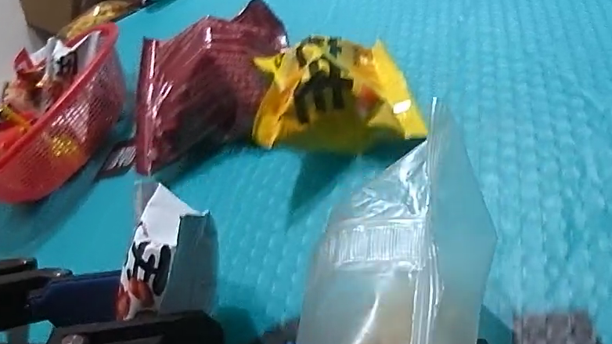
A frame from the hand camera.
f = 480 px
Please work out how wide the yellow packet located at (337, 94) is. In cm, please.
6.2 cm
Figure out whether the yellow packet located at (337, 94) or the basket is nearer the camera.
the yellow packet
